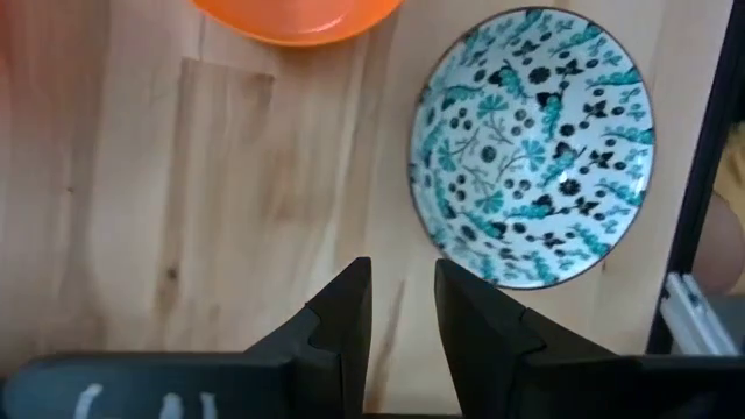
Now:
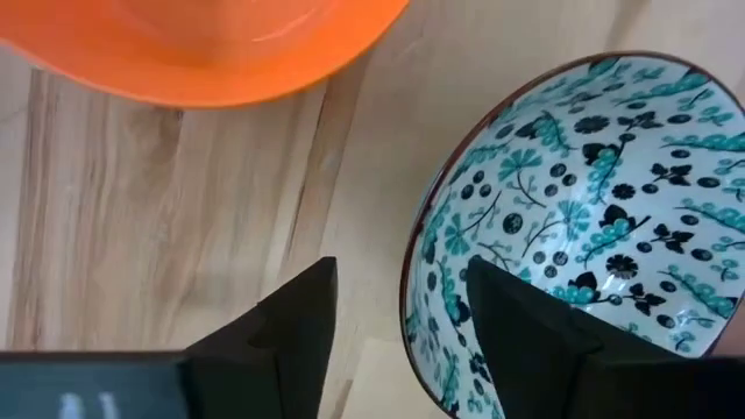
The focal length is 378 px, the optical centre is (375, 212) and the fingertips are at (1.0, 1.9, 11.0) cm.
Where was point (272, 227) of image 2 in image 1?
[337, 159]
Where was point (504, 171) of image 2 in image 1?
[481, 112]
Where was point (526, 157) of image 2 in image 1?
[497, 102]
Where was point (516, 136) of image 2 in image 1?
[488, 82]
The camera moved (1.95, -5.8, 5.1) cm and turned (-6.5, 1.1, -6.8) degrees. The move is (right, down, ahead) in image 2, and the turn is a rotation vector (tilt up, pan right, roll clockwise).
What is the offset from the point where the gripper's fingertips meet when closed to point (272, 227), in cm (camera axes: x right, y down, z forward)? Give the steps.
In image 1: (337, 159)
Lens distortion: small
Corrected for the turn = (337, 159) rotated by (6.5, -1.1, 6.8) degrees = (338, 110)
Disparity in y = 110 - 227 = -117 px
Pixels from centre = 110 - 212 = -102 px
Depth = (focal length * move down - pixels from centre * move ahead) / disparity = (378 * (-5.8) - (-102) * 5.1) / (-117) = (-2192.4 - (-520.2)) / (-117) = -1672.2 / (-117) = 14.3 cm
Right of the camera = (x - centre x) * depth / focal length = (272 - 375) * 14.3 / 378 = -3.9 cm
Down from the camera = (y - centre y) * depth / focal length = (227 - 212) * 14.3 / 378 = 0.6 cm
Offset = (right, down, depth) - fingertips = (-3.9, 0.6, 14.3) - (1.0, 1.9, 11.0) = (-4.9, -1.3, 3.3) cm
If I closed now, would that point be between the fingertips? no
